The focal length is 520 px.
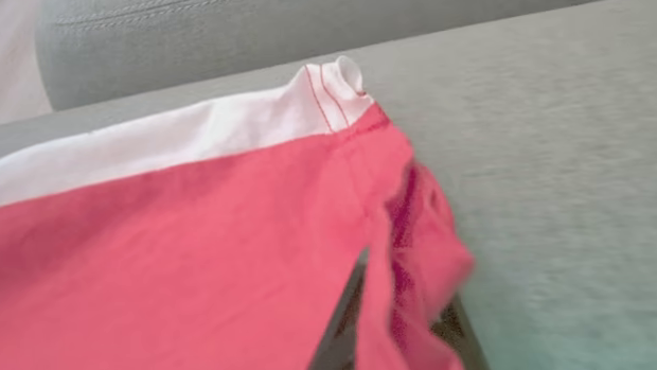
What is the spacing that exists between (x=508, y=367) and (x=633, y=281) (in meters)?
0.04

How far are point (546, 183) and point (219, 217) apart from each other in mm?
90

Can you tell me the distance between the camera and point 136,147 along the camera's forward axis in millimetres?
172

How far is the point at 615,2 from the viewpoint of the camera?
19.6 cm

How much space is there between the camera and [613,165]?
0.13 m

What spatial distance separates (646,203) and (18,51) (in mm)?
1354

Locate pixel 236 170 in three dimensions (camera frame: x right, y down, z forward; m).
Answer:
(-0.027, -0.004, 0.161)

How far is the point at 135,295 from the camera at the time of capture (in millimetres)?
142

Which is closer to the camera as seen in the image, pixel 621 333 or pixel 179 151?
pixel 621 333

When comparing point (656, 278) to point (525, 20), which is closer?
point (656, 278)

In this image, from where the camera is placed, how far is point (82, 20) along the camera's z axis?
40.6cm

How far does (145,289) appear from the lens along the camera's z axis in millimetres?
143

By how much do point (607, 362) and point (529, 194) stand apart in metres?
0.05

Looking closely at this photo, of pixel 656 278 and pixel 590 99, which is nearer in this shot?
pixel 656 278

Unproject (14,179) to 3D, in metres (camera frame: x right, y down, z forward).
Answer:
(-0.095, -0.001, 0.171)

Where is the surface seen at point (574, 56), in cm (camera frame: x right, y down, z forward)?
(8.4, -4.4, 17.1)

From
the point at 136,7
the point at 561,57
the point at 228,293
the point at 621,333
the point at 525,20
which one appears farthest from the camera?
the point at 136,7

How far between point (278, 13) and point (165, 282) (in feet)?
0.88

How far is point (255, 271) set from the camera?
134 mm

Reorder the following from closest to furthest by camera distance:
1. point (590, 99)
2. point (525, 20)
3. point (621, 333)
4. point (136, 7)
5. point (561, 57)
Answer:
point (621, 333) → point (590, 99) → point (561, 57) → point (525, 20) → point (136, 7)

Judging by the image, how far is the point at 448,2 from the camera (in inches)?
13.75

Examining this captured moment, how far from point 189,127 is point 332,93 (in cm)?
4.6

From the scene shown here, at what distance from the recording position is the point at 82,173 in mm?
172
